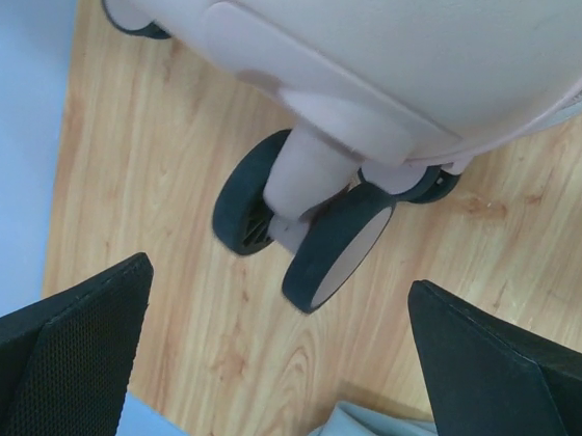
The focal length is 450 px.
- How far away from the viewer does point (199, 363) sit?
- 43.9cm
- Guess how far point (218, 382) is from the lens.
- 43.2cm
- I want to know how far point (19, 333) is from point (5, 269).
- 48.2cm
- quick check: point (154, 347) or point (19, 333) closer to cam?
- Point (19, 333)
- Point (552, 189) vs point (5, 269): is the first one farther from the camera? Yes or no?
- No
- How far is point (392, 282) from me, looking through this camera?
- 34.1cm
